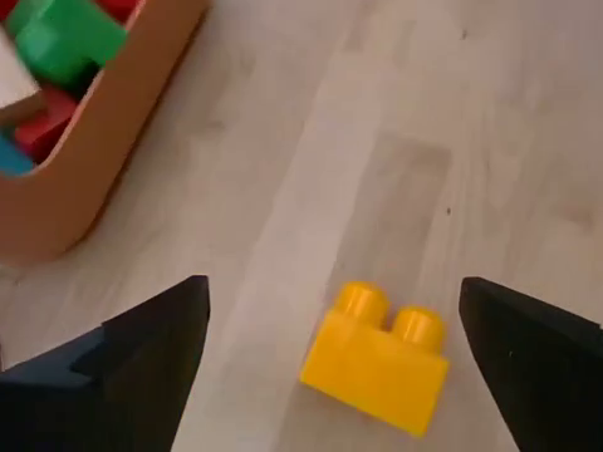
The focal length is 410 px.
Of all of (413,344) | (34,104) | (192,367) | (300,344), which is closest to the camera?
(192,367)

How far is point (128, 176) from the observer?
0.252 meters

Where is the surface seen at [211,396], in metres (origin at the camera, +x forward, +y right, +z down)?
(0.214, -0.048, 0.090)

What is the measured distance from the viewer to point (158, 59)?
238mm

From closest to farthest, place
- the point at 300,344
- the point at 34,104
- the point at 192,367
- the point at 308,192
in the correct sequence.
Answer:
1. the point at 192,367
2. the point at 34,104
3. the point at 300,344
4. the point at 308,192

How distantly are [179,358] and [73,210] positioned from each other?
0.528 feet

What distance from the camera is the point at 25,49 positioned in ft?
0.566

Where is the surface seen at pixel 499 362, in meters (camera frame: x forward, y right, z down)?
(0.090, 0.044, 0.030)

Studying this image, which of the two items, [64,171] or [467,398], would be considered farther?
[467,398]

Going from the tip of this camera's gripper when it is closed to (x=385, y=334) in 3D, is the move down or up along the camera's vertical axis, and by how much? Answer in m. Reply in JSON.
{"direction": "down", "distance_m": 0.032}

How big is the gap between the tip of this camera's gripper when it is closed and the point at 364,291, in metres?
0.102

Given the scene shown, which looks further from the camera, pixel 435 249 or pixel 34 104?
pixel 435 249

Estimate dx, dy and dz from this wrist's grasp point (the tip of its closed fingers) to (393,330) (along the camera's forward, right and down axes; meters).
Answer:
(0.096, 0.037, 0.033)

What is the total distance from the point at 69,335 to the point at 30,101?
0.126 metres

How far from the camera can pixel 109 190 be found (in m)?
0.249

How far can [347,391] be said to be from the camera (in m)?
0.187

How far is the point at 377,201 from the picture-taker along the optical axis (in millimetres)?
248

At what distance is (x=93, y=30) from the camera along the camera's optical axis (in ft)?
0.585

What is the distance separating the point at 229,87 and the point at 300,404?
20.1 cm

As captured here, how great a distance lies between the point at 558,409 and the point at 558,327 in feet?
0.048

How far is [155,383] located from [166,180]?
0.636 ft

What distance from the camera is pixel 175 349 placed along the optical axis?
0.269 ft

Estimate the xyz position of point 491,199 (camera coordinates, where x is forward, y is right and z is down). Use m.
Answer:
(0.250, 0.117, -0.017)

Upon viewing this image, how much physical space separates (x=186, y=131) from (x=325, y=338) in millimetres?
157

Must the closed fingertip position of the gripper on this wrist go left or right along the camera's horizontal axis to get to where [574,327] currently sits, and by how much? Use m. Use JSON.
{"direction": "right", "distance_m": 0.042}

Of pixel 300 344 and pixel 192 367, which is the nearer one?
pixel 192 367

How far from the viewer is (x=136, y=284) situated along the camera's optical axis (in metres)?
0.231
